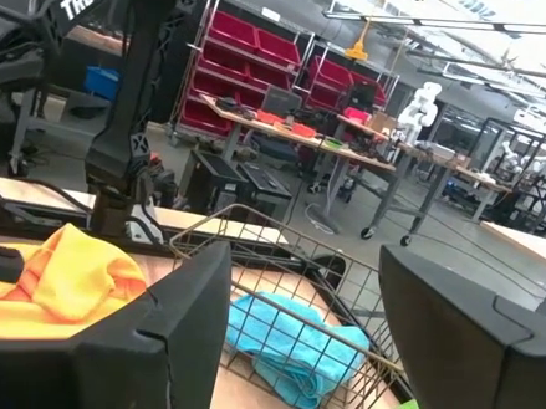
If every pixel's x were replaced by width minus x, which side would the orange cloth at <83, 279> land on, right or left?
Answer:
right
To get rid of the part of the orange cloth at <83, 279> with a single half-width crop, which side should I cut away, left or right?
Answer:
left
